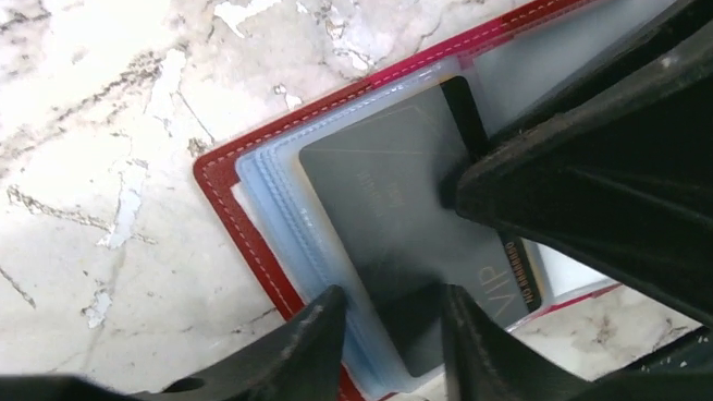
from the camera's view, the card holder located at (517, 56) is, relative to the black VIP credit card located at (380, 167), on the right.
The black VIP credit card located at (380, 167) is the target; the vertical direction the card holder located at (517, 56) needs to travel in the image is down.
